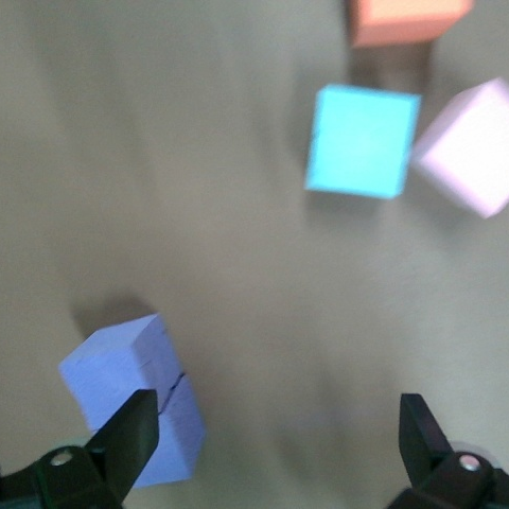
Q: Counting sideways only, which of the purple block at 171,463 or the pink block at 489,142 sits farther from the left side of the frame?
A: the pink block
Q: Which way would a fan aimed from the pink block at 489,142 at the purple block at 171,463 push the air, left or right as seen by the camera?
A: left
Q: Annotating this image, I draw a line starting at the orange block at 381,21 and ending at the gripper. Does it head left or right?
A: left
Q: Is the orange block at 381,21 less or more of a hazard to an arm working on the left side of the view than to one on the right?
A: less
